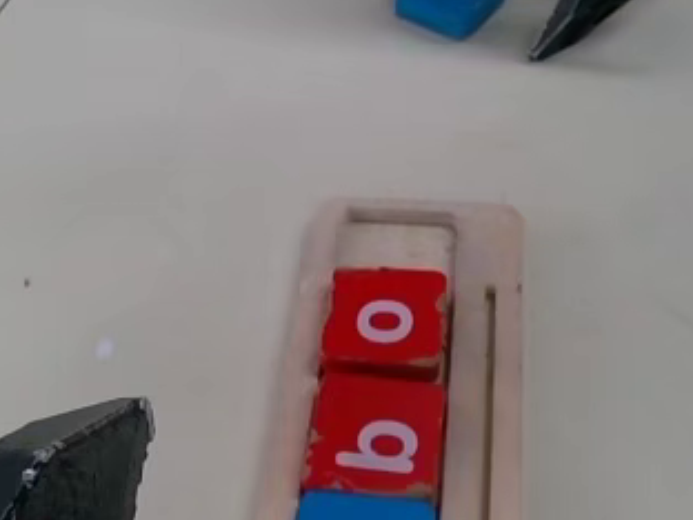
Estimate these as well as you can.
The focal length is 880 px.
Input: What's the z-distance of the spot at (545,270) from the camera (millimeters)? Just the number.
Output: 248
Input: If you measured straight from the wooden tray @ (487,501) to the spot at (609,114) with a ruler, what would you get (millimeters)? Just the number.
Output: 147
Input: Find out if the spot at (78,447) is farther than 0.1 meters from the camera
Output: nope
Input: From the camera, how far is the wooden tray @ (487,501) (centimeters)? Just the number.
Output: 19.8
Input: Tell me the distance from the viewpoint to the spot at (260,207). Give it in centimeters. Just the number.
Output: 26.8
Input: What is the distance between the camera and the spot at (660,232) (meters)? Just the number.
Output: 0.255
